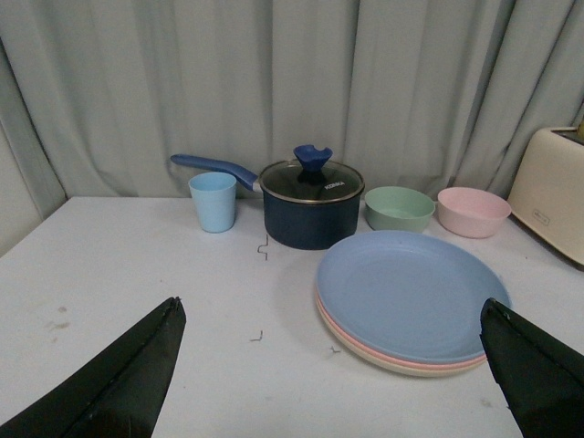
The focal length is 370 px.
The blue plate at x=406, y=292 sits 15.8 inches from the gripper's fingertips.
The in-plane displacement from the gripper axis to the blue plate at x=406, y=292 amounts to 5.5 inches right and 9.6 inches down.
